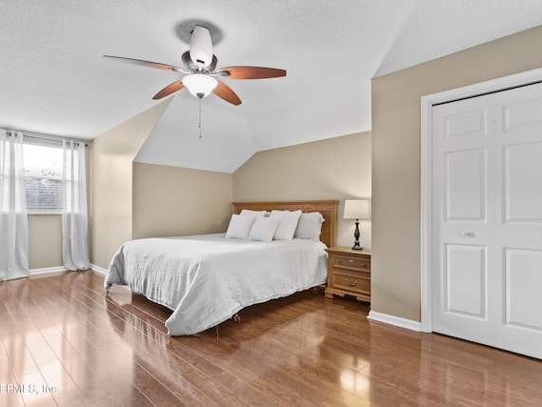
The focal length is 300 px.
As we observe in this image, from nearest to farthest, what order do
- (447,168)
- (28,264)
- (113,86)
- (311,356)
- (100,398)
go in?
(100,398), (311,356), (447,168), (113,86), (28,264)

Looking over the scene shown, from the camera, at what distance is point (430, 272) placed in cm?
267

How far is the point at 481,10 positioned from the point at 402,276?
2.16 metres

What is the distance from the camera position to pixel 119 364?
6.56 feet

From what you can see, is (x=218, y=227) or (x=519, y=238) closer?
(x=519, y=238)

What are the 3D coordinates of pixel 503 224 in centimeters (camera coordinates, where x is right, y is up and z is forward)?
(176, -16, 237)

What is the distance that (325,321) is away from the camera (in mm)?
2889

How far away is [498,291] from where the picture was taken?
7.81 ft

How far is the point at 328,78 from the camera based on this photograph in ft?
10.4

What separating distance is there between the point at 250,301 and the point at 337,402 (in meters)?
1.31

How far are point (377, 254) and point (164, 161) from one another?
3462mm

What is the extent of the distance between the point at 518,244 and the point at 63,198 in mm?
6069

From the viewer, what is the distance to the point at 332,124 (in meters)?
4.14

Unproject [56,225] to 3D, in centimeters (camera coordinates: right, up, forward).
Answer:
(-375, -38, 509)

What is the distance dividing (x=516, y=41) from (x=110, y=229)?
5.37m

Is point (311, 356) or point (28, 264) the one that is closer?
point (311, 356)

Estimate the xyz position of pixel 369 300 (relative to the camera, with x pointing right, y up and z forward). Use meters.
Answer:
(1.08, -1.07, 3.37)

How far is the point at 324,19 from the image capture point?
2232 millimetres

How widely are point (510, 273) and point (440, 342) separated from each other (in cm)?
75

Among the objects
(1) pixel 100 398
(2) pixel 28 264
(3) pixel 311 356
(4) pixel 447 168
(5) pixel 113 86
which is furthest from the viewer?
(2) pixel 28 264

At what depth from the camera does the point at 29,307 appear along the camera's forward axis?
3.16 meters

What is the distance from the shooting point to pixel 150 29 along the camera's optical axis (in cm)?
225

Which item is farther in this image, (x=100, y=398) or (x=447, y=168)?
(x=447, y=168)
